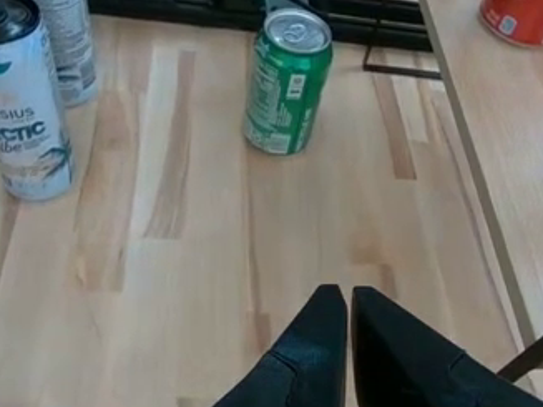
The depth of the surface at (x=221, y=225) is 0.46 m.
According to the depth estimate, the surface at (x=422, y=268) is 0.46 m from the camera.
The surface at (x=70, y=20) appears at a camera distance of 0.44 m.
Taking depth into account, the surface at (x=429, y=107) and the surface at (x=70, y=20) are 0.37 m apart.
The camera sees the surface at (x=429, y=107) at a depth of 0.59 m.
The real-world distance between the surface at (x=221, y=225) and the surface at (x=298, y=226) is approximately 0.07 m.
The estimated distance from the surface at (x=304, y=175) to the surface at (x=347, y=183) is 0.04 m.
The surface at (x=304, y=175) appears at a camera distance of 0.50 m.
